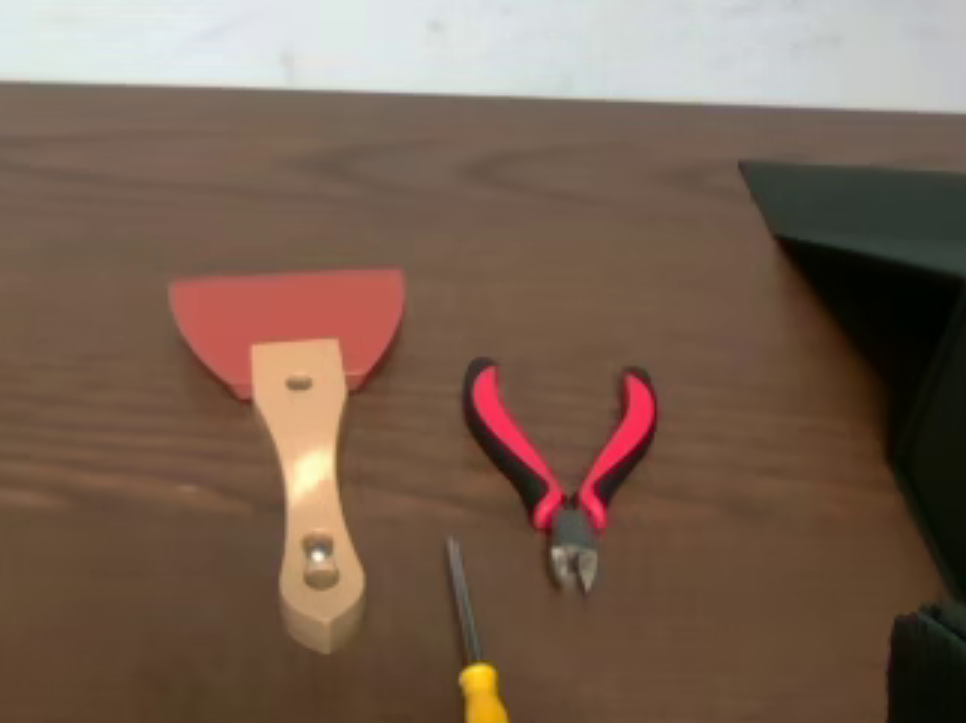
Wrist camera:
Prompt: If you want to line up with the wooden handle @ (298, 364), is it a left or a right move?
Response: left

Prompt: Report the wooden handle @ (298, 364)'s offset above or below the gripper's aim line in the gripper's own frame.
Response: down: 11.0cm

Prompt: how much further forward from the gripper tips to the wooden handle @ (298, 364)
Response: 24.8cm

